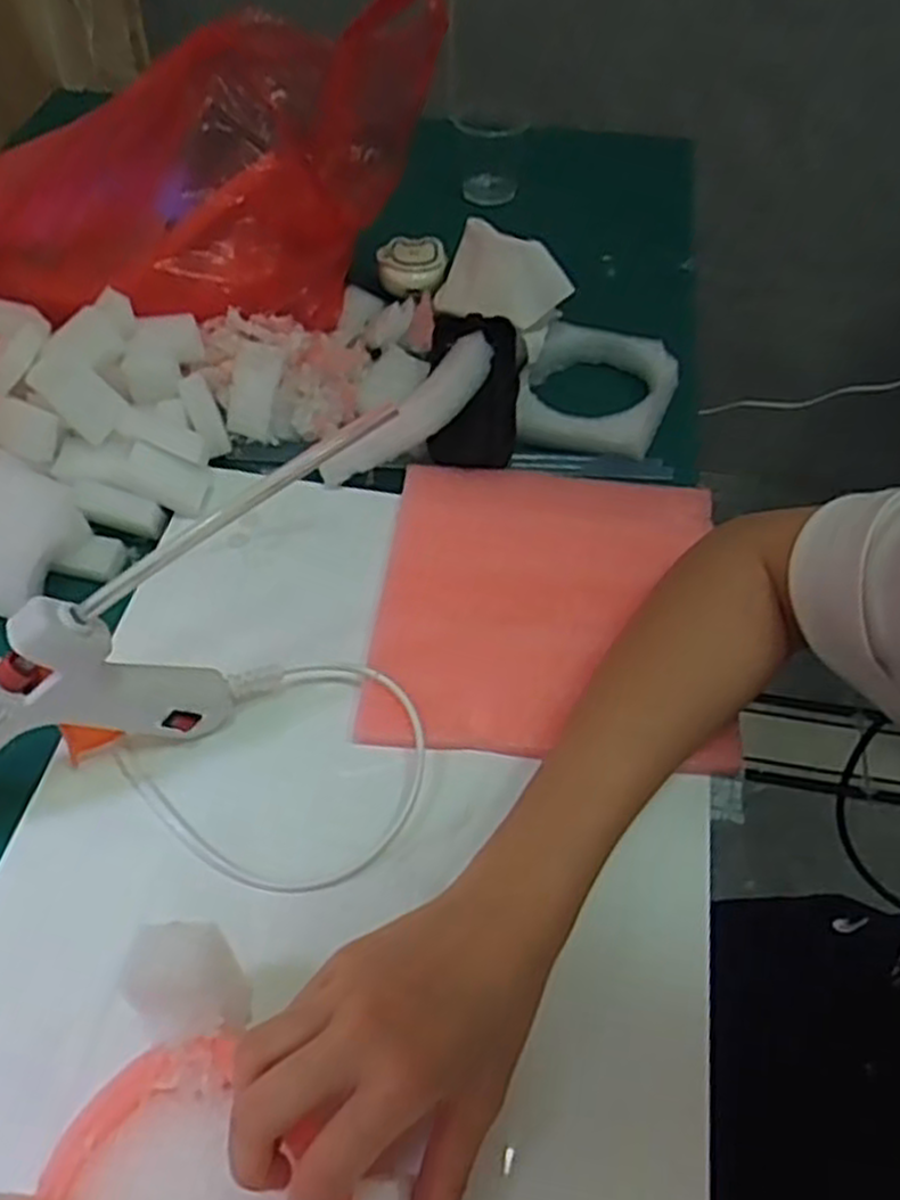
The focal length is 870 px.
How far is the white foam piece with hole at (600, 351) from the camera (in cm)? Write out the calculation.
Endpoints: (521, 377), (668, 407)
True size: about 9.5 cm
Size in pixels = sqrt((668 - 521)^2 + (407 - 377)^2) = 150 px
Depth = focal length * true size / size in pixels = 870 * 9.5 / 150 = 55.1 cm
